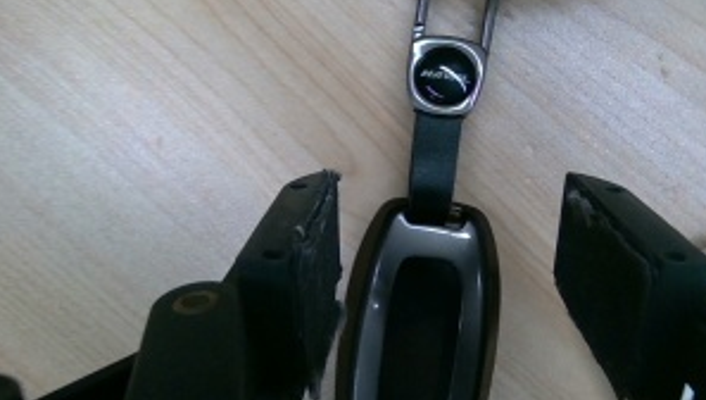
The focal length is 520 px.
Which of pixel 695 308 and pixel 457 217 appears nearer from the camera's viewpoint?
pixel 695 308

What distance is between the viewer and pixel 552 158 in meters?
0.141

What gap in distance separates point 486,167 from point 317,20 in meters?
0.062

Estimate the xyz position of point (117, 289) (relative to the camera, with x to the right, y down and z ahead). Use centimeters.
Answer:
(-6.5, 2.5, 15.3)

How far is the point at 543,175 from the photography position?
0.141m

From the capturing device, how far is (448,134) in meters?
0.131

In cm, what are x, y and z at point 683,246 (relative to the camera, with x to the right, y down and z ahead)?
(4.8, 0.7, 7.1)

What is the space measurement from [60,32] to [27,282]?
0.070 m

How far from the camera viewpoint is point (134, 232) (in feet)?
0.496

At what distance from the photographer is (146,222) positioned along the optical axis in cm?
15.1

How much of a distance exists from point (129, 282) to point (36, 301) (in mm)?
27

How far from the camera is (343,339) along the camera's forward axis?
0.134m

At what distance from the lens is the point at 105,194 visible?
15.1 cm

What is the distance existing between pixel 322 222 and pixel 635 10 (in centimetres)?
11.2

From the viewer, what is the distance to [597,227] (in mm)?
84

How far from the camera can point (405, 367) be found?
0.129m

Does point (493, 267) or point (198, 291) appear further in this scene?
point (493, 267)

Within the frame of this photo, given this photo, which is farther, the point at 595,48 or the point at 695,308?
the point at 595,48

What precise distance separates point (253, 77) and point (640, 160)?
111mm

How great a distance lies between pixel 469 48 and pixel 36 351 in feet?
0.479

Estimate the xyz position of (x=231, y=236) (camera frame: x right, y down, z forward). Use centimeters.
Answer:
(-3.3, 1.0, 14.9)
